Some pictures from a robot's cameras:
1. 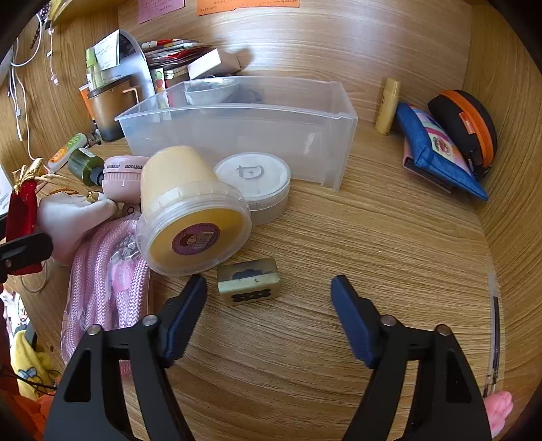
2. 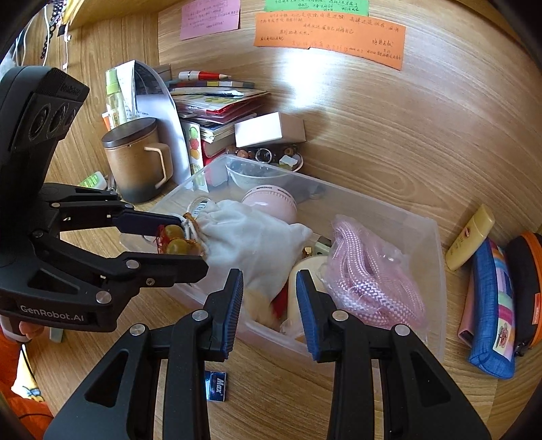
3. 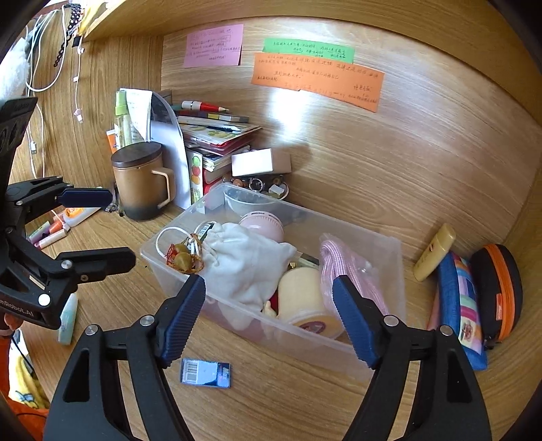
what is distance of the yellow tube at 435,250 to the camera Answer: 24 cm
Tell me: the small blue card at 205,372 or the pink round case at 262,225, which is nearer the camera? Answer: The small blue card
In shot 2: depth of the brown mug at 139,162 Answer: 24 cm
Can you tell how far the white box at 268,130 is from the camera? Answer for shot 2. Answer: 24 cm
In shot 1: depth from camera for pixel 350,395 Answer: 8 cm
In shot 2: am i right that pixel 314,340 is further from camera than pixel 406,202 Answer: Nope
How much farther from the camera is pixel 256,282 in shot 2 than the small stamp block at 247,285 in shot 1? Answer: 5 cm
